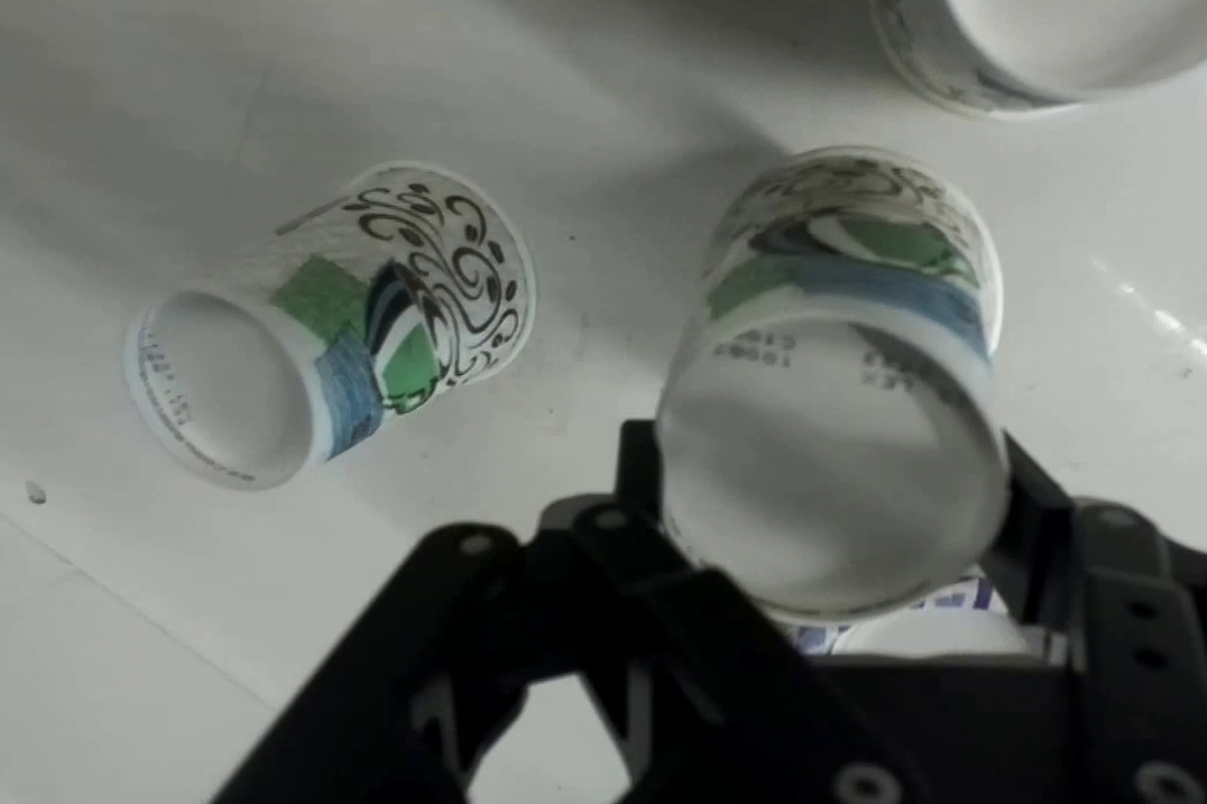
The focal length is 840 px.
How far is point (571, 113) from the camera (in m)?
0.282
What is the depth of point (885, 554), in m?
0.154
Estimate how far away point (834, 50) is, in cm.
25.5
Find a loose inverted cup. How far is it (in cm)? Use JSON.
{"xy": [335, 326], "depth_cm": 22.6}
